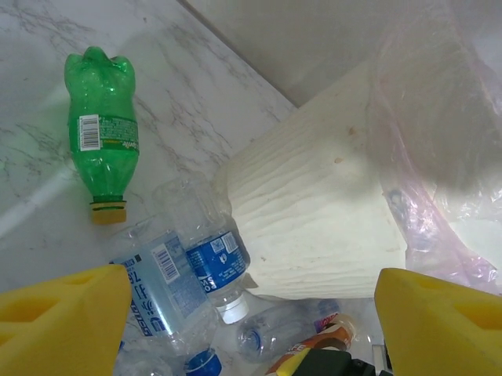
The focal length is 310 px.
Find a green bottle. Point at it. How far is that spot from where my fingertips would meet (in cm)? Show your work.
Where the fingertips would meet: at (253, 282), depth ≈ 9.5 cm
Green bottle: at (100, 82), depth ≈ 27.7 cm
Forward = object depth − fingertip depth = 27.7 − 9.5 = 18.2 cm
Right of the fingertips ≈ -13.7 cm
Down from the fingertips ≈ -12.4 cm
Total distance = √(forward² + right² + down²) = √(18.2² + (-13.7)² + (-12.4)²) = 25.9 cm
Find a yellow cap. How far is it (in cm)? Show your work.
Location: (107, 213)
Edge pixels: (107, 202), (109, 224)
Span in the image = √((109 − 107)² + (224 − 202)²) = 22 px
Actual span ≈ 2.1 cm
Distance from the camera = focal length × actual span / span in the image = 310 × 2.1 / 22 = 29.6 cm
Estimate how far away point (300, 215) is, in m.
0.280
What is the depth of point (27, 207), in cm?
25.7
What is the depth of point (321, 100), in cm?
29.5
